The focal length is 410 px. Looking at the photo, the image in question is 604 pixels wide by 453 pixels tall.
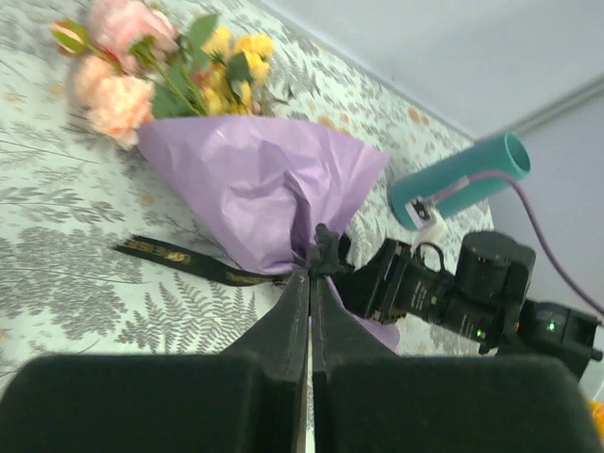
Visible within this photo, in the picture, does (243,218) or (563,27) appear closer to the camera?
(243,218)

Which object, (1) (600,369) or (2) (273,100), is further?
(2) (273,100)

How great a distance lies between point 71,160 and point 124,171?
4.9 cm

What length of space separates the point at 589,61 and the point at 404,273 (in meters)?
0.716

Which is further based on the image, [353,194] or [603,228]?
[603,228]

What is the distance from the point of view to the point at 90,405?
0.031 meters

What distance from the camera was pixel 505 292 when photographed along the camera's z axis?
0.386 meters

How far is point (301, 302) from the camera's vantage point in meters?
0.111

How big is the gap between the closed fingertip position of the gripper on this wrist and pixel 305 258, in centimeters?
28.4

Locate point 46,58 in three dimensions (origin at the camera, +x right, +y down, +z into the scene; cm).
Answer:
(-26.4, -17.4, 43.0)

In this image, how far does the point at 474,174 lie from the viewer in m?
0.587

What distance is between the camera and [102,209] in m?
0.410

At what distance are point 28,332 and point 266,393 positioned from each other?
1.240ft

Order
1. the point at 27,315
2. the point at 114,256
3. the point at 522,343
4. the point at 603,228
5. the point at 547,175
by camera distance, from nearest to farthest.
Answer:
the point at 27,315
the point at 522,343
the point at 114,256
the point at 603,228
the point at 547,175

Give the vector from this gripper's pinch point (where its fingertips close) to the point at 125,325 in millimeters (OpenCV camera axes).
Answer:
(-170, 72, 236)

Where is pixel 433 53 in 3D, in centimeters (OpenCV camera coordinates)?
(26.3, -34.5, 79.6)

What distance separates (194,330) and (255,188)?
0.163 metres

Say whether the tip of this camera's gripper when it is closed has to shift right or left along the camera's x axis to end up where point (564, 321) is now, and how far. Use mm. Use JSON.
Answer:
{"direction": "right", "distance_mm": 242}

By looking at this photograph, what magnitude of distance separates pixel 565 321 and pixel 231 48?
539 millimetres

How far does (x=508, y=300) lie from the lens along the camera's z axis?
384 millimetres

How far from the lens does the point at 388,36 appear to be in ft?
2.503

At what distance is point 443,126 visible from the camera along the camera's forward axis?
0.936m

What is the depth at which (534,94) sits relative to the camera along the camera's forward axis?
90.2 cm

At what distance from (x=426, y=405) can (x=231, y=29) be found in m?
0.673

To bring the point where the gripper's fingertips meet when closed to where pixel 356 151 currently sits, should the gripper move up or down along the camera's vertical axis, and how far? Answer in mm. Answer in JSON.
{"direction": "up", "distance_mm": 104}

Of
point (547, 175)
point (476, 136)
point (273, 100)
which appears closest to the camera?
point (273, 100)

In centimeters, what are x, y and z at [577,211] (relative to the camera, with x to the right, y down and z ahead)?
(59.6, -3.2, 84.7)
